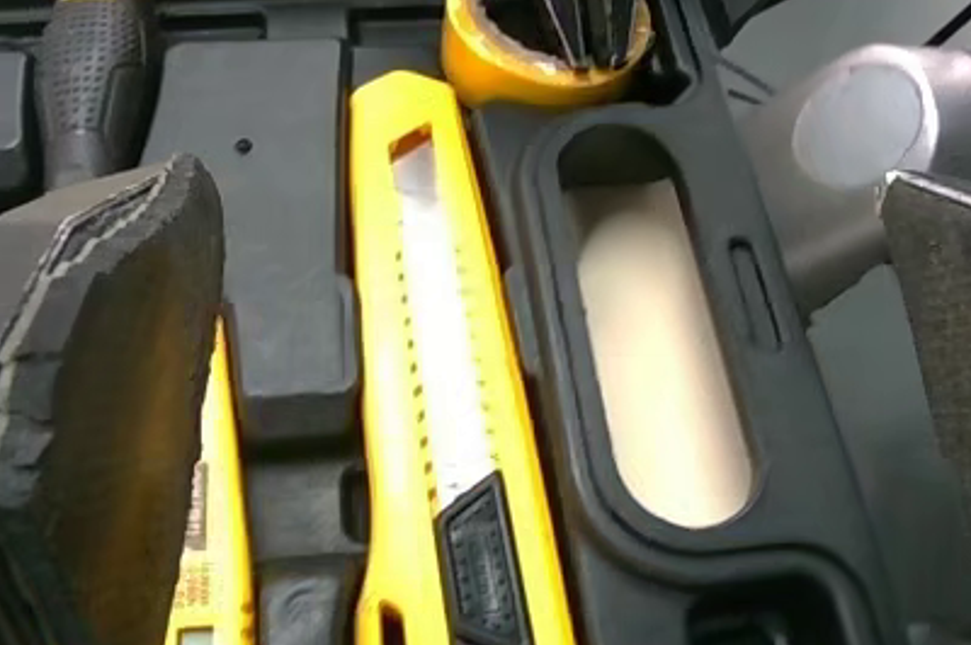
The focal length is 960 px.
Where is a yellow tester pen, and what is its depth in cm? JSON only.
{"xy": [464, 641], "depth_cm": 16.2}
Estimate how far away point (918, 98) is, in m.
0.243
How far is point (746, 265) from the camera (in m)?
0.206
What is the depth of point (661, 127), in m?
0.220
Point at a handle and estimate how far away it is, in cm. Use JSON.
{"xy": [98, 52], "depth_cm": 22.2}
